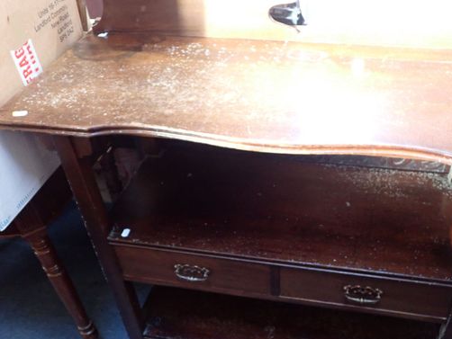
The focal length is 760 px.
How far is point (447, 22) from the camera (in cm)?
190.6
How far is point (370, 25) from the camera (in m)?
1.938
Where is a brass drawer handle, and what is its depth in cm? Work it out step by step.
Pixel: (362, 294)
Edge pixels: (343, 290), (380, 297)
Apparent span = √((380 - 343)² + (297 - 290)²) = 38 px
Physical span ≈ 9.6 cm
Distance from the camera = focal length · physical span / apparent span = 760 · 9.6 / 38 = 192.0 cm
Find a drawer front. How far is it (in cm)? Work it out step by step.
Pixel: (368, 293)
Edge pixels: (280, 281), (451, 304)
Apparent span = √((451 - 280)² + (304 - 281)²) = 173 px
Physical span ≈ 44.2 cm
Distance from the camera = focal length · physical span / apparent span = 760 · 44.2 / 173 = 194.2 cm
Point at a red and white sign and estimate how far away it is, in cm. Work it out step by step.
Pixel: (27, 62)
Edge pixels: (24, 42), (31, 82)
Apparent span = √((31 - 24)² + (82 - 42)²) = 41 px
Physical span ≈ 9.9 cm
Distance from the camera = focal length · physical span / apparent span = 760 · 9.9 / 41 = 183.5 cm
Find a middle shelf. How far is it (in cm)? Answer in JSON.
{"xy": [295, 231], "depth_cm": 198.7}
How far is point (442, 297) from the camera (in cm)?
190.9
